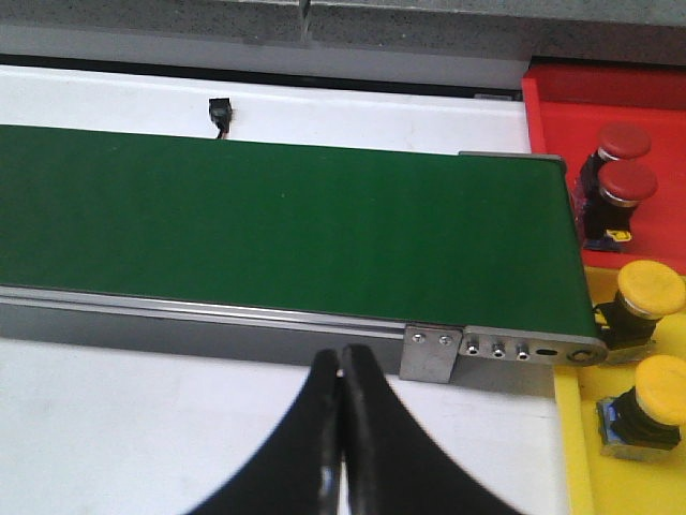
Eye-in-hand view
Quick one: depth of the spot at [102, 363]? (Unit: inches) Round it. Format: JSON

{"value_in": 15}

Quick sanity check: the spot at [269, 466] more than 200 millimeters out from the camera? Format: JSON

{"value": false}

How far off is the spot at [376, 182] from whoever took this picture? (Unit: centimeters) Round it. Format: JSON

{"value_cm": 38}

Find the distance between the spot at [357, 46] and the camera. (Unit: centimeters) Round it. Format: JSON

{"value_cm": 52}

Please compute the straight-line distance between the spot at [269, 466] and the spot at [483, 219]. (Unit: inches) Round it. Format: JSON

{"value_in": 12}

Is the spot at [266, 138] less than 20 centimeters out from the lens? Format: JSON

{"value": false}

